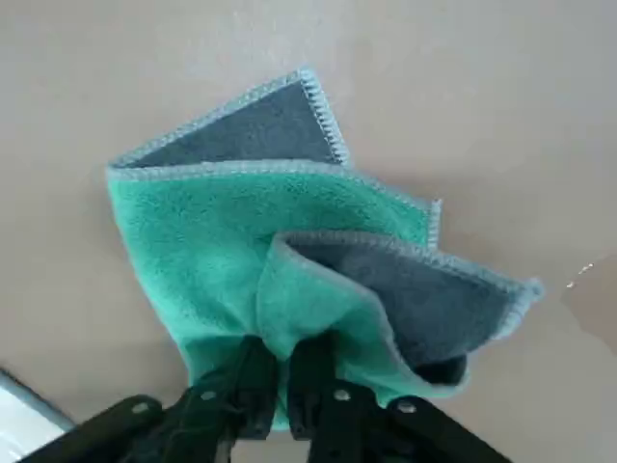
Could you figure out which of point <267, 370> and point <431, 14> is farther away?

point <431, 14>

Which one's nearer, point <588, 423> or point <539, 162>?

point <539, 162>

What is the distance between the camera and point <201, 177>?

14.6 centimeters

10 centimeters: is point <60, 309> farther than that from the camera?

yes

Guess how far point <358, 258> is from the lens.

15.3 centimeters

how far is point <60, 309> from point <539, 162> in real life

22.4 centimeters

Measure point <201, 177> to point <267, 370>, straight line.

7.7 centimeters

